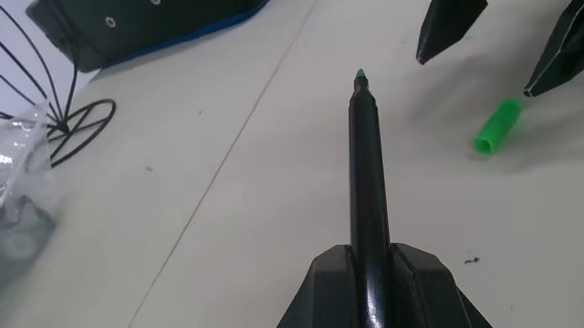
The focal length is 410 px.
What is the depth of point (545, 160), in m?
0.183
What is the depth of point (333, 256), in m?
0.085
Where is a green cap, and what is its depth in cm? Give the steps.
Pixel: (494, 131)
Endpoints: (478, 152), (517, 102)
Apparent size = √((517 − 478)² + (152 − 102)²) = 63 px
True size ≈ 3.2 cm
Distance from the camera = focal length × true size ÷ apparent size = 410 × 3.2 ÷ 63 = 20.8 cm
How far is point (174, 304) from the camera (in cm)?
22.6
